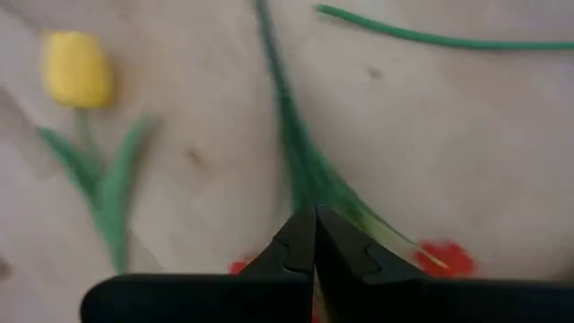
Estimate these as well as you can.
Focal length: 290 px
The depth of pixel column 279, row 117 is 0.190 m.
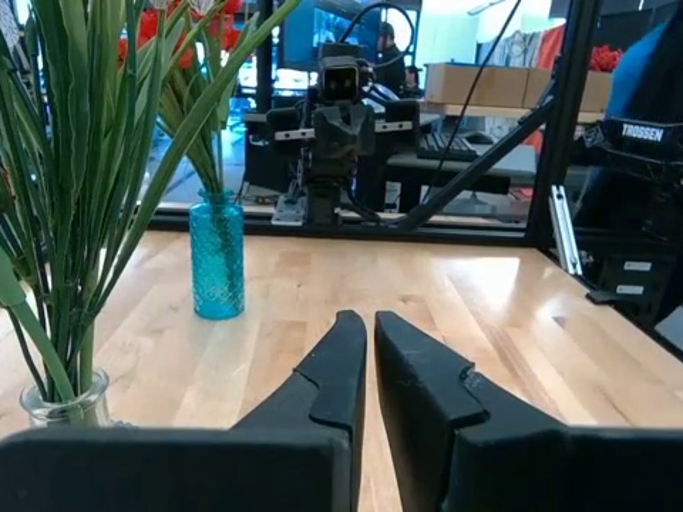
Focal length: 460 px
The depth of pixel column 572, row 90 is 0.732 m.
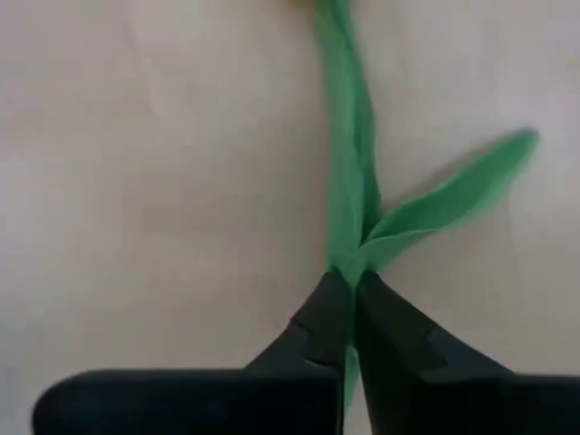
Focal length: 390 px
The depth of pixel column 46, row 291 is 0.111 m.
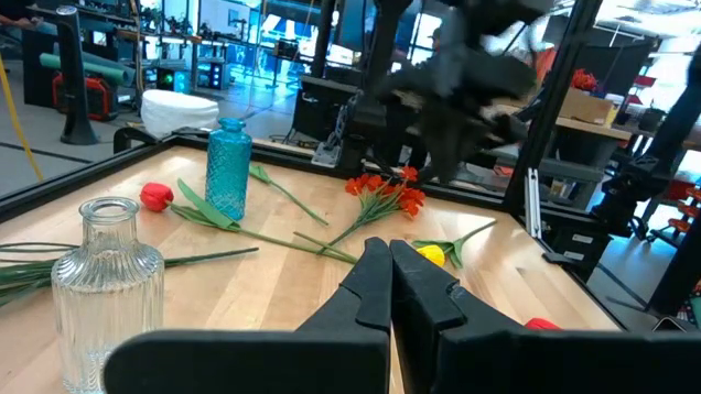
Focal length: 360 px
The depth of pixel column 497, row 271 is 0.524 m.
